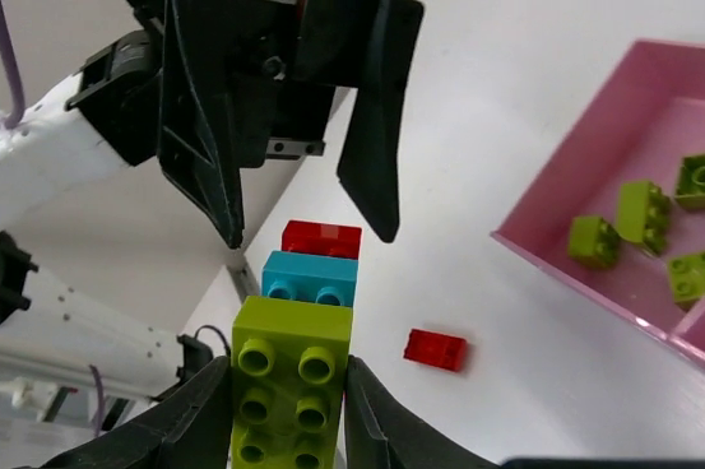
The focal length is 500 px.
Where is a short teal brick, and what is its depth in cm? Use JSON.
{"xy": [298, 277], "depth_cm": 16.3}
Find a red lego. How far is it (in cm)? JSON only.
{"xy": [304, 236], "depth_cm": 19.7}
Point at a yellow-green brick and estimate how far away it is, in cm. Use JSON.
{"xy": [290, 344], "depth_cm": 13.0}
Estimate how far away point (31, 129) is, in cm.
33.0
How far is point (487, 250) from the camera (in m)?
0.477
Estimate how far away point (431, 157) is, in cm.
58.1
